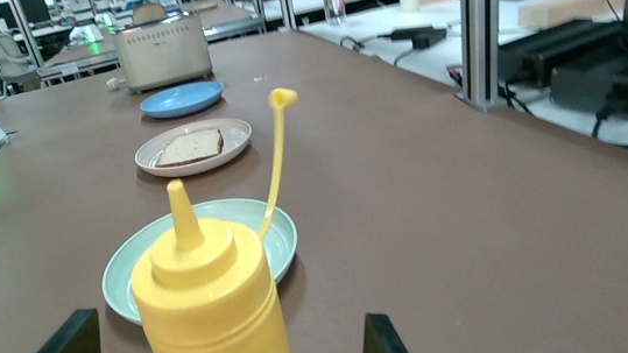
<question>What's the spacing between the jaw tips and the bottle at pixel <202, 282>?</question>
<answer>0.025 meters.</answer>
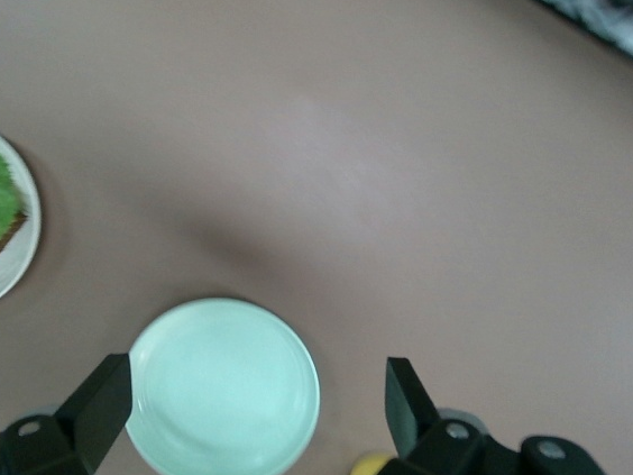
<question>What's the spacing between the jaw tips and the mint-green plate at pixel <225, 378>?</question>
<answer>0.313 meters.</answer>
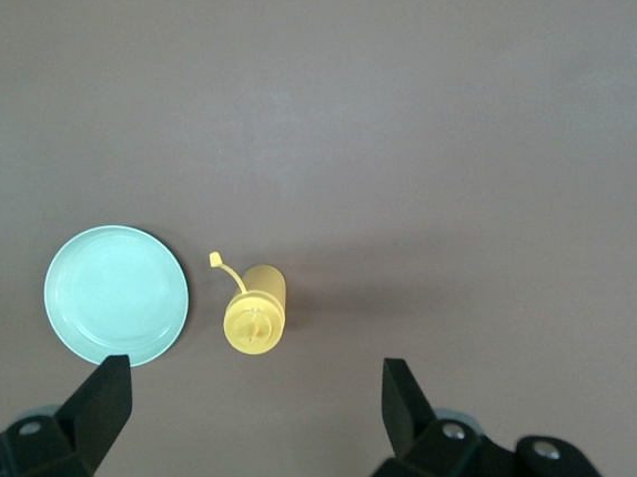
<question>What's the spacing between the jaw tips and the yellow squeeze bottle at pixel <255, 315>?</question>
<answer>0.274 meters.</answer>
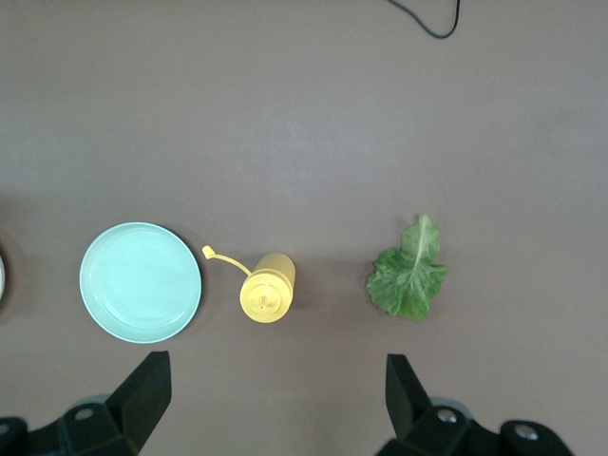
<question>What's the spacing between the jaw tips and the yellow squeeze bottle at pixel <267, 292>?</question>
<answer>0.271 meters.</answer>
